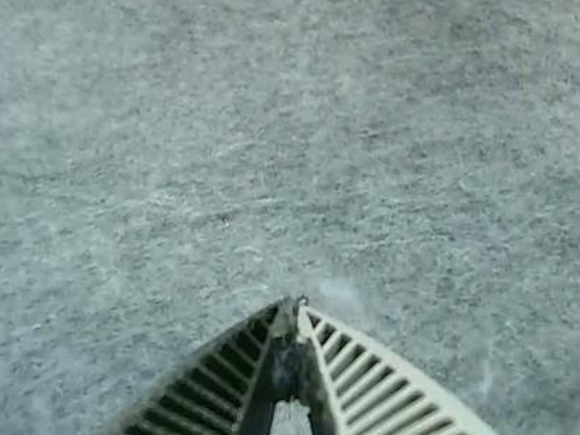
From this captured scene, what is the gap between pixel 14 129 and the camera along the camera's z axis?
0.779 ft

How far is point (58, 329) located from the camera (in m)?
0.194

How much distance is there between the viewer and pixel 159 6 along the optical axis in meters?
0.265

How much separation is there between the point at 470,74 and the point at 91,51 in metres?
0.146

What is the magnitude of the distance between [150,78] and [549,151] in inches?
5.78

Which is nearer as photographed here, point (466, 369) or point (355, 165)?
point (466, 369)

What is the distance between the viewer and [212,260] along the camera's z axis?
20.1 cm

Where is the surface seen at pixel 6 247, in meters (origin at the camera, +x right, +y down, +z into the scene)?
(-0.090, 0.010, 0.211)

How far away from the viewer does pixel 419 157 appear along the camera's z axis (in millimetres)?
213

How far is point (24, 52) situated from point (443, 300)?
0.187 meters

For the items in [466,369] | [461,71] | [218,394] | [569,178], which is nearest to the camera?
[218,394]

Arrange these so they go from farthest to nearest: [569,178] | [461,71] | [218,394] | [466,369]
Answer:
1. [461,71]
2. [569,178]
3. [466,369]
4. [218,394]

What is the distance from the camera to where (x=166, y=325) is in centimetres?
19.1

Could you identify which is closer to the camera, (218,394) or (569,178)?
(218,394)

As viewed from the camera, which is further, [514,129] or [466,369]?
[514,129]

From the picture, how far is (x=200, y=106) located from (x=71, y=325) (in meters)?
0.089

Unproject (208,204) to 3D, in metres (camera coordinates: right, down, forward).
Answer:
(-0.027, -0.004, 0.212)

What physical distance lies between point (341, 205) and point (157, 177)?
64 millimetres

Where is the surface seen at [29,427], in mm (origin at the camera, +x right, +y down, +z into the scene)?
(-71, 57, 180)

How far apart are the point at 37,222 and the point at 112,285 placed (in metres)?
0.037

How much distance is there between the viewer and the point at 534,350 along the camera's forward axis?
0.576ft

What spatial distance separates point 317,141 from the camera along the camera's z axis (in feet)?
0.725

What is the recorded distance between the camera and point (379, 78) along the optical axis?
234 mm
